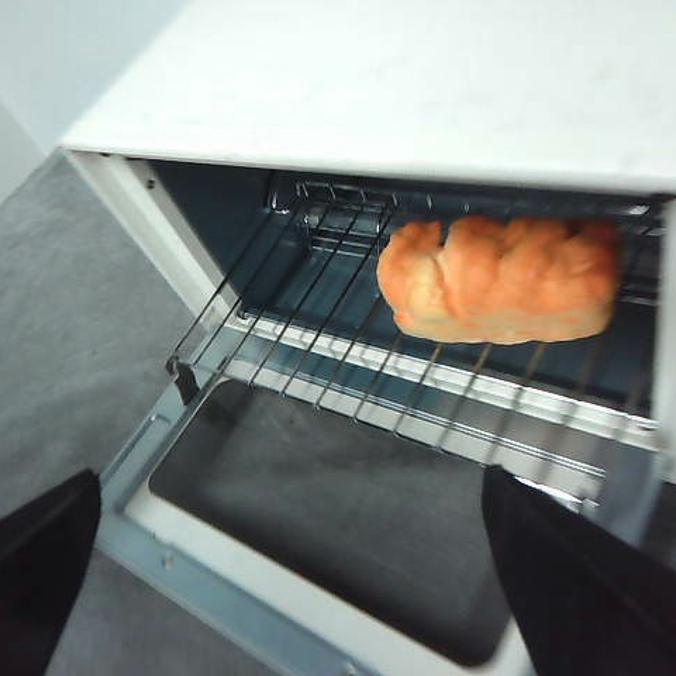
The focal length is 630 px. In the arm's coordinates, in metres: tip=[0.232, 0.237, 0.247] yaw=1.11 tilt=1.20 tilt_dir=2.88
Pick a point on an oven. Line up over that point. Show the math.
Oven: at (434, 83)
Going straight down, the gripper lands: below the image
Gap right in the image ≈ 0.049 m
Gap up in the image ≈ 0.157 m
Image right, in the arm's axes = (cos(yaw), sin(yaw)) = (cos(1.11), sin(1.11)) = (0.445, 0.896)
Image up, in the arm's axes = (-sin(yaw), cos(yaw)) = (-0.896, 0.445)
Move = gap right × image right + gap up × image up = 0.049 × (0.445, 0.896) + 0.157 × (-0.896, 0.445) = (-0.119, 0.114) m
Target = tip + move = (0.232, 0.237) + (-0.119, 0.114) = (0.113, 0.351) m
Length of the move = √((-0.119)² + 0.114²) = 0.165 m
Lined up before the move (within 0.02 m)? 0.165 ≥ 0.02, so no
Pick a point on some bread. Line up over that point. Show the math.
Bread: at (502, 278)
Going straight down, the gripper lands: below the image
Gap right in the image ≈ 0.051 m
Gap up in the image ≈ 0.144 m
Image right, in the arm's axes = (cos(yaw), sin(yaw)) = (cos(1.11), sin(1.11)) = (0.445, 0.896)
Image up, in the arm's axes = (-sin(yaw), cos(yaw)) = (-0.896, 0.445)
Move = gap right × image right + gap up × image up = 0.051 × (0.445, 0.896) + 0.144 × (-0.896, 0.445) = (-0.106, 0.110) m
Target = tip + move = (0.232, 0.237) + (-0.106, 0.110) = (0.126, 0.347) m
Length of the move = √((-0.106)² + 0.110²) = 0.153 m
Lined up before the move (within 0.02 m)? 0.153 ≥ 0.02, so no
